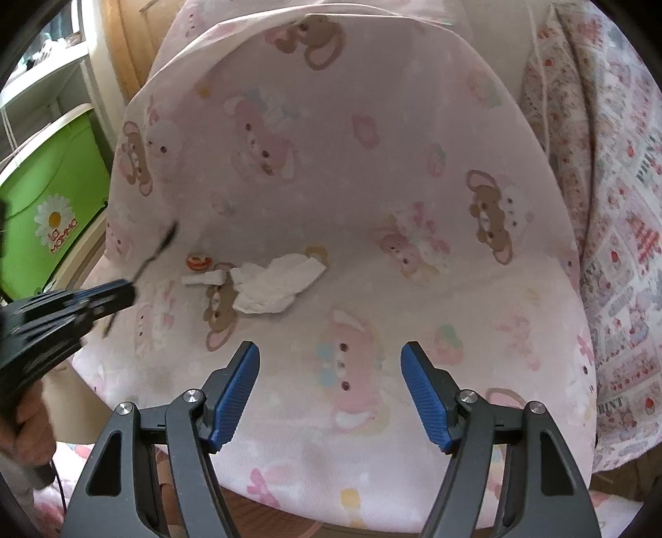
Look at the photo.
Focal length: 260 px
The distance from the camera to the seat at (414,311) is 18 cm.
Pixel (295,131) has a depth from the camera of 16 cm.
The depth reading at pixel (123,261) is 26 cm.
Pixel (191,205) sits 23 cm from the camera.
